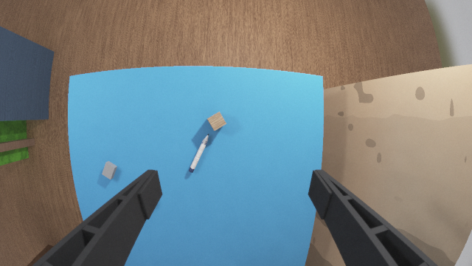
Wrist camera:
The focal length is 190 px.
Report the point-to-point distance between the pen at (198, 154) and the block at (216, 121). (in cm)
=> approx. 8.4 cm
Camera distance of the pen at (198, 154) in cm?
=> approx. 40.8 cm
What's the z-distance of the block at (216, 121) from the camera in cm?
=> approx. 39.2 cm
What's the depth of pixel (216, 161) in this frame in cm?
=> approx. 42.8 cm
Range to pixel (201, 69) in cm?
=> approx. 40.7 cm
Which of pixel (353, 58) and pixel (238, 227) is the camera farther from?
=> pixel (353, 58)
